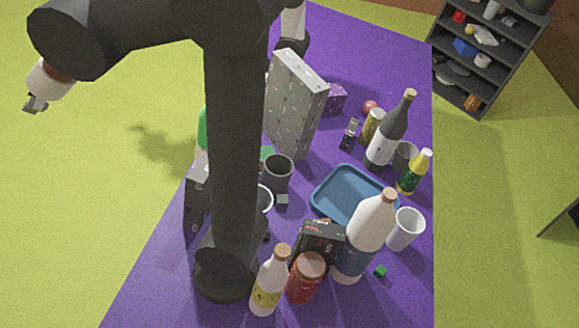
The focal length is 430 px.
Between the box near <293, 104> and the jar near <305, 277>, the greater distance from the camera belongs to the box.
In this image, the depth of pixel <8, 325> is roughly 5 feet.
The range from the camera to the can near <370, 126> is 4 feet.
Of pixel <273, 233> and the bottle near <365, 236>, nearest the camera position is the bottle near <365, 236>.
